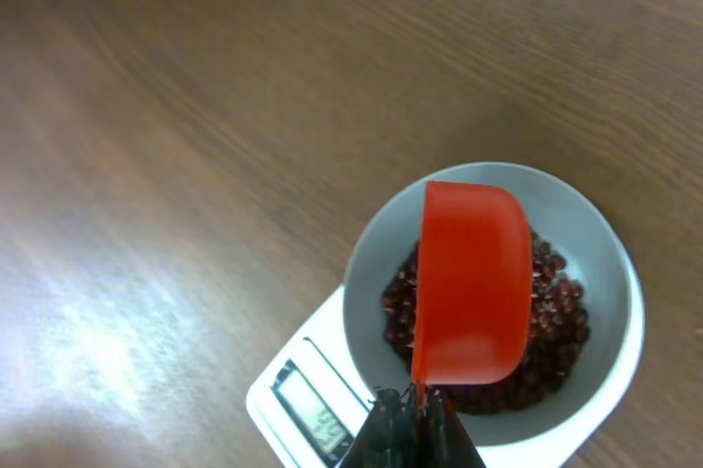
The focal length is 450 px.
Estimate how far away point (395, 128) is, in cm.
32.9
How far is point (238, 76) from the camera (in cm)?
39.2
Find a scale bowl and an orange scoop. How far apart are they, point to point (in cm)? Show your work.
Scale bowl: pixel (566, 219), depth ~ 20.5 cm
Orange scoop: pixel (473, 256), depth ~ 10.8 cm
Gap across the image ~ 5.6 cm
Depth gap = 20.5 - 10.8 = 9.7 cm
Distance = sqrt(gap across the image**2 + depth gap**2) = sqrt(5.6**2 + 9.7**2) = 11.2 cm
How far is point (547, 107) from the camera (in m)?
0.30
